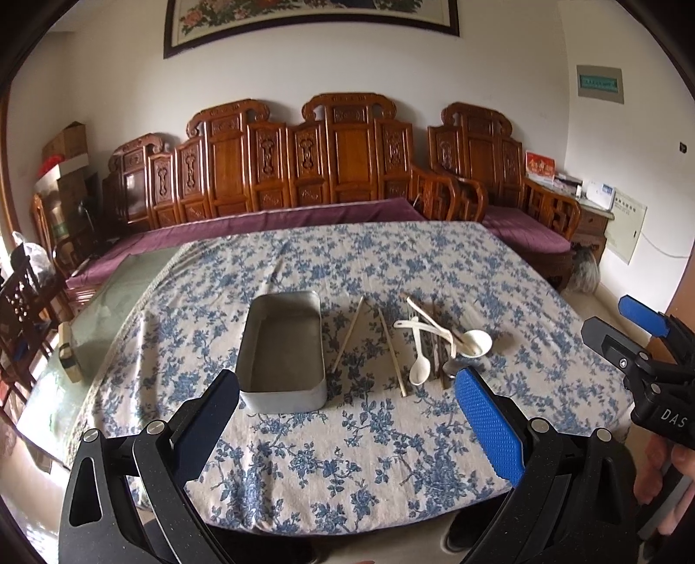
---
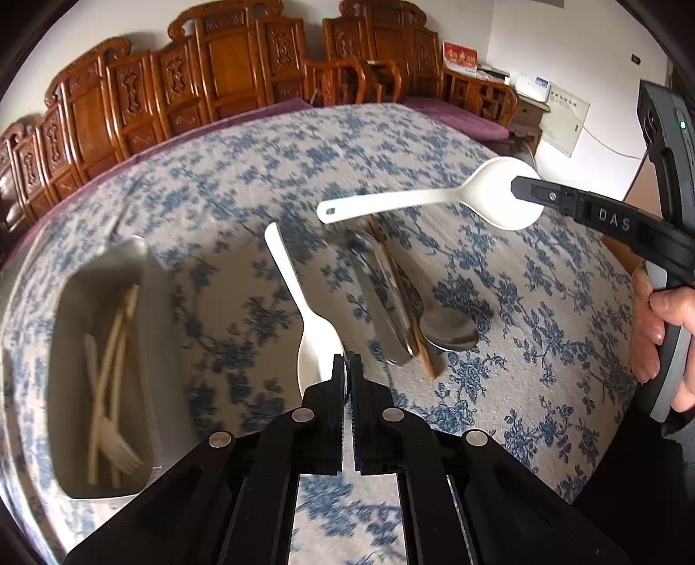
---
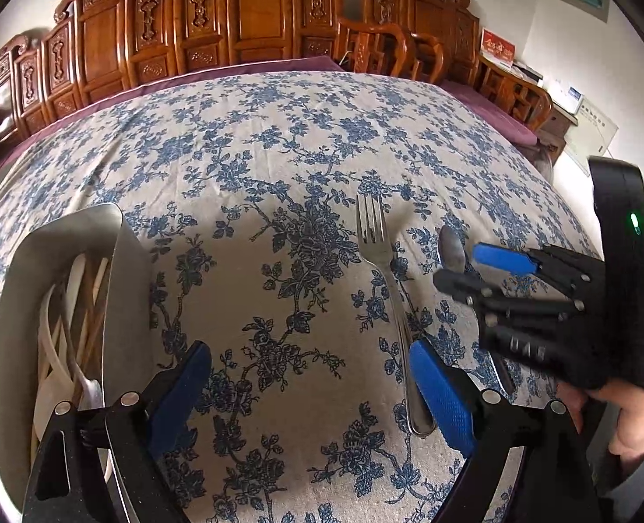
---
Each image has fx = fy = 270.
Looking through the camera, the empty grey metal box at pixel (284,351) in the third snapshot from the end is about 42 centimeters away.
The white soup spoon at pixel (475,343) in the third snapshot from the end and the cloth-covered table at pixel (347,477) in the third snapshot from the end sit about 30 centimeters from each other.
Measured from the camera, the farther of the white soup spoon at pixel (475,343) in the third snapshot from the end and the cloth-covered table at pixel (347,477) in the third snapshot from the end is the white soup spoon.
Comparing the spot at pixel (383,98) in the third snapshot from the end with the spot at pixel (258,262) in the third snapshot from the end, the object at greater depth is the spot at pixel (383,98) in the third snapshot from the end.
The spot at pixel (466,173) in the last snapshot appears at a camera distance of 29 centimeters.
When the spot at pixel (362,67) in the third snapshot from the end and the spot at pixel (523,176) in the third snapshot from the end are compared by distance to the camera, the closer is the spot at pixel (362,67) in the third snapshot from the end.
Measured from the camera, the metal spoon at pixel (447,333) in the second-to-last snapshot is 18 centimeters away.
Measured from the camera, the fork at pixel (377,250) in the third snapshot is 20 centimeters away.
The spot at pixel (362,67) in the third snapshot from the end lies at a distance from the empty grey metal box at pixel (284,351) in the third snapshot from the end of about 155 centimeters.
